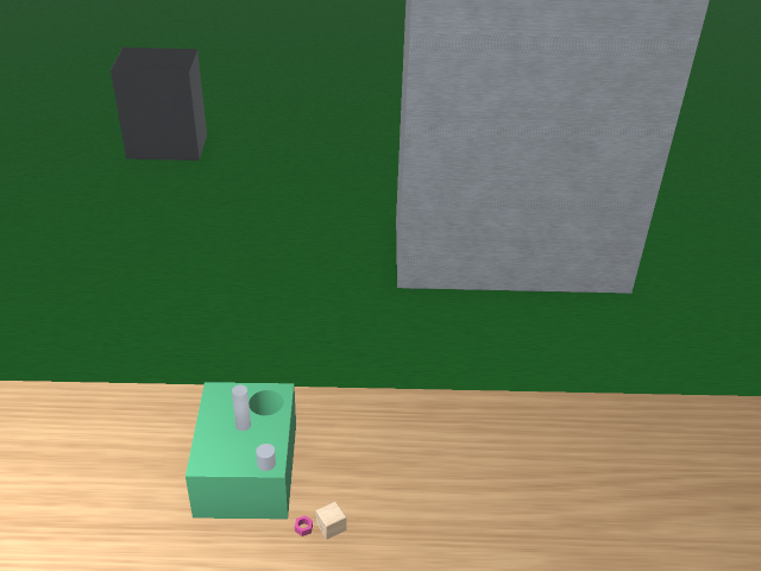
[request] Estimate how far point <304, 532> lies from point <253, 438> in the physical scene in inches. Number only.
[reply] 4.8
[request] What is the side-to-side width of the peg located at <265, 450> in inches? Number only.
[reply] 0.8
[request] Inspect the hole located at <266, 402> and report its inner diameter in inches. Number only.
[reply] 1.7
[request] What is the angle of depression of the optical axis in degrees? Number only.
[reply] 39
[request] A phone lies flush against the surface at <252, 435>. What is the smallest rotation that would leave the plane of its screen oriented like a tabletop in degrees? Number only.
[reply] 1
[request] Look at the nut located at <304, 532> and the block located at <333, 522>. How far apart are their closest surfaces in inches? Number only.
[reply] 0.2
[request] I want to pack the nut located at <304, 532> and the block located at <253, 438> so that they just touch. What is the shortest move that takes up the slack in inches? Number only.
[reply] 0.5
